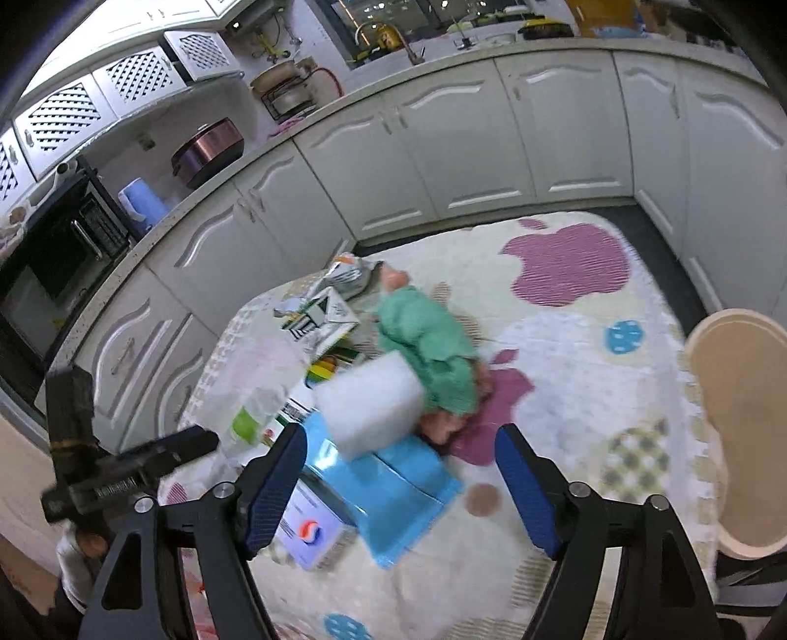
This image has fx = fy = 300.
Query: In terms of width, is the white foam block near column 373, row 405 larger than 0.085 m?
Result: No
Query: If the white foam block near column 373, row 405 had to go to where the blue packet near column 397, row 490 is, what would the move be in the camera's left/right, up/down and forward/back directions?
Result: Right by 0.013 m; down by 0.050 m; forward by 0.001 m
